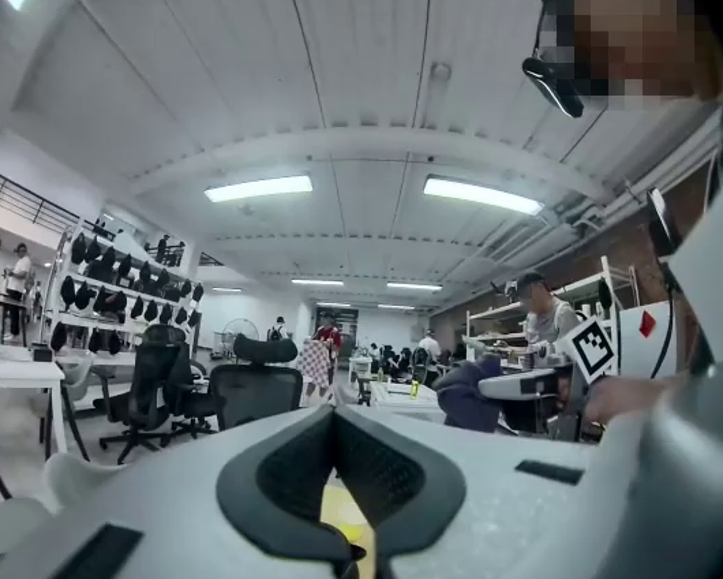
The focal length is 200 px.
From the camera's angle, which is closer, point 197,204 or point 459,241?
point 197,204

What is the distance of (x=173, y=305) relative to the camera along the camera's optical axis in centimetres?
215.9

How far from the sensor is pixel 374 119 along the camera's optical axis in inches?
58.08

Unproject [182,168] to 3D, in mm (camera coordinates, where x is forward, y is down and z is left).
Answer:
(1570, -1372, 1873)

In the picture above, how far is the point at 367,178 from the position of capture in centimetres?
217.8

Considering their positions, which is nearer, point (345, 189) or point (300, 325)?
point (345, 189)

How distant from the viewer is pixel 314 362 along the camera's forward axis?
3.084m

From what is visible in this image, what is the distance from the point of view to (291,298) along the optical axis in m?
4.967

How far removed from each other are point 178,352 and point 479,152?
122.65 inches

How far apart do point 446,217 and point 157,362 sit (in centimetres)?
358.2

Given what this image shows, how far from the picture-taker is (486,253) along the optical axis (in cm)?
346.9

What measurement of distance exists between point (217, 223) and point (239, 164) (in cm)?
177.3

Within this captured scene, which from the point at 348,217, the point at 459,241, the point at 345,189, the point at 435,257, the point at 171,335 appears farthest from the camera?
the point at 435,257

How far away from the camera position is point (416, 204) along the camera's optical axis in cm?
257.4

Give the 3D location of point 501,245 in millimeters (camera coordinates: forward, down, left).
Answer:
(3042, -730, -2249)

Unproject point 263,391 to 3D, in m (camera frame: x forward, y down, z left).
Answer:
(0.942, 0.545, 0.514)

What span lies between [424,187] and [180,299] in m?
3.455

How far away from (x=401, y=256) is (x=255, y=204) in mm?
2768

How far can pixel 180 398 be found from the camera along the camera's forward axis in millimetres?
1215

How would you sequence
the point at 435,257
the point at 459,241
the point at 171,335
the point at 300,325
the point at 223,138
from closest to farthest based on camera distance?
the point at 171,335 < the point at 223,138 < the point at 459,241 < the point at 435,257 < the point at 300,325

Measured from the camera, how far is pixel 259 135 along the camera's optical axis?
5.079 ft

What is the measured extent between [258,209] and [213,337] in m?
4.022

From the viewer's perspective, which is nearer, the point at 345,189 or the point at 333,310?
the point at 345,189
